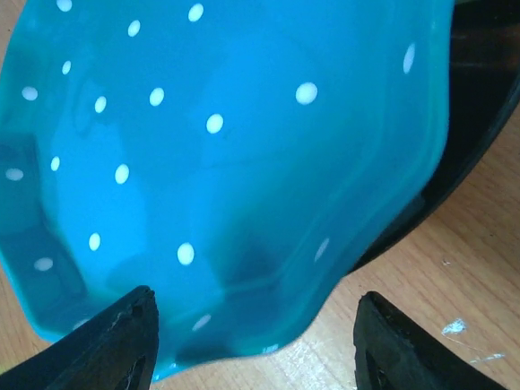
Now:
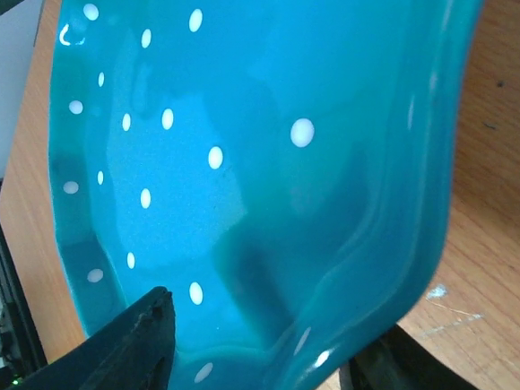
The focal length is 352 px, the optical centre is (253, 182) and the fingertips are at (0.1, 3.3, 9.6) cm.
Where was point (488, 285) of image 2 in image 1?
[512, 324]
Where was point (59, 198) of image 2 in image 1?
out of view
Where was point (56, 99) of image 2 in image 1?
[7, 80]
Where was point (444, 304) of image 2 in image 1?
[461, 340]
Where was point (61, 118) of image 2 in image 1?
[10, 101]
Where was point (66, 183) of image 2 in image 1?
[9, 169]
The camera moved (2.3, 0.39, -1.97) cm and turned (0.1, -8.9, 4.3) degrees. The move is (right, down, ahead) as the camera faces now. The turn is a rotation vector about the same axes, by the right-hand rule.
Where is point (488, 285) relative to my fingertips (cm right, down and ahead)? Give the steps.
Match in image 1: (512, 324)
Lens distortion: small
With the camera's turn undone = (512, 324) rotated by (-0.1, 8.9, -4.3) degrees = (620, 321)
Disparity in x = 620 - 488 = 132 px
Pixels from centre = 620 - 253 = 367 px
Depth = (focal length * move right - pixels from centre * move ahead) / disparity = (352 * 2.3 - 367 * (-1.97)) / 132 = (809.6 - (-722.99)) / 132 = 1532.59 / 132 = 11.6 cm
Right of the camera ≈ 7.9 cm
Down from the camera ≈ 3.4 cm
Offset = (right, down, depth) - fingertips = (7.9, 3.4, 11.6) - (0.1, 3.3, 9.6) = (7.8, 0.1, 2.0) cm
Between the fingers? no
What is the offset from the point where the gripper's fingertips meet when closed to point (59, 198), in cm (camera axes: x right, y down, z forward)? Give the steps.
Match in image 1: out of view, so can't triangulate
Depth ≈ 20.3 cm
Right of the camera = (x - centre x) * depth / focal length = (59 - 253) * 20.3 / 352 = -11.2 cm
Down from the camera = (y - centre y) * depth / focal length = (198 - 182) * 20.3 / 352 = 0.9 cm
Offset = (right, down, depth) - fingertips = (-11.2, 0.9, 20.3) - (0.1, 3.3, 9.6) = (-11.3, -2.4, 10.7) cm
Between the fingers? no
